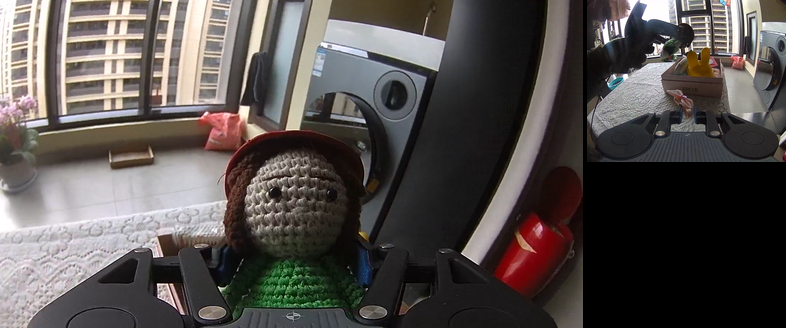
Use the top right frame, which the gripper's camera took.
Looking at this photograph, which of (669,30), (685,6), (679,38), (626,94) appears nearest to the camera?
(669,30)

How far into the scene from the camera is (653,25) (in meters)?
0.162

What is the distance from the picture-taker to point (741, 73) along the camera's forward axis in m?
1.537

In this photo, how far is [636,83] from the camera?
0.413 metres

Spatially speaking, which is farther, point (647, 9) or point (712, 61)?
point (647, 9)

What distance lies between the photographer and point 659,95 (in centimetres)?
31.5

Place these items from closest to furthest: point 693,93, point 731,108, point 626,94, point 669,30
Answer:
1. point 669,30
2. point 693,93
3. point 626,94
4. point 731,108

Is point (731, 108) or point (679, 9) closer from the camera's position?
point (731, 108)

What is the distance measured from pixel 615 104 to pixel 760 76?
1.373 m

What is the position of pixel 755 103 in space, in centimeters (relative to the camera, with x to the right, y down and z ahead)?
(83.0, 23.2, 88.5)

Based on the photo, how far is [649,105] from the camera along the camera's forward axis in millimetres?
277

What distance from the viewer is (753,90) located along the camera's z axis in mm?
1082

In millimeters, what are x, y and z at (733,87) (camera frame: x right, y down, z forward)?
(662, 49, 1221)

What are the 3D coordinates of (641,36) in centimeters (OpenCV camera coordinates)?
(-9.6, -9.9, 16.0)

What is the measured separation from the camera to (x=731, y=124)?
0.215 ft

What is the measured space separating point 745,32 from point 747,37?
22.4 centimetres

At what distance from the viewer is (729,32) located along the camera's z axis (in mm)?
1621

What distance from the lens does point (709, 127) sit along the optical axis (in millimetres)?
67

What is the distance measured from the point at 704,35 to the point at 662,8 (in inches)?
46.88

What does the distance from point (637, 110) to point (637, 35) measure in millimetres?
219

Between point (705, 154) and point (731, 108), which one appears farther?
point (731, 108)

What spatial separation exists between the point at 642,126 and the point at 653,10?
2489 millimetres

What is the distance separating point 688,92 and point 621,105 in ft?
0.854
